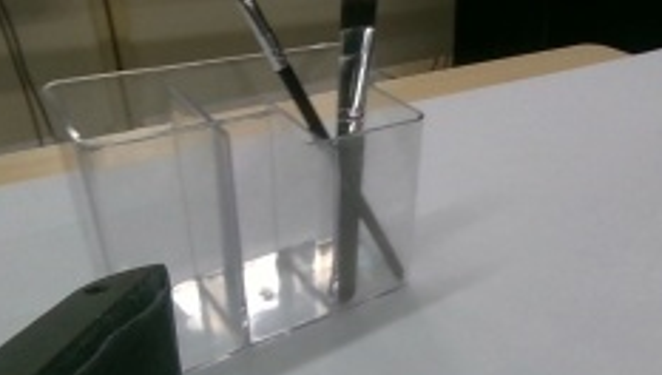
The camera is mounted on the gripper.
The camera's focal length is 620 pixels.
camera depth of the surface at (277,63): 0.235 metres
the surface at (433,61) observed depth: 1.998 metres
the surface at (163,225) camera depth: 0.210 metres
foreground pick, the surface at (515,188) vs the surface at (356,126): the surface at (356,126)
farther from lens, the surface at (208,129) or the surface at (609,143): the surface at (609,143)
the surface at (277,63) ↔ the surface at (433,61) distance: 1.833 metres
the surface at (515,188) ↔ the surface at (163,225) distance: 0.235 metres
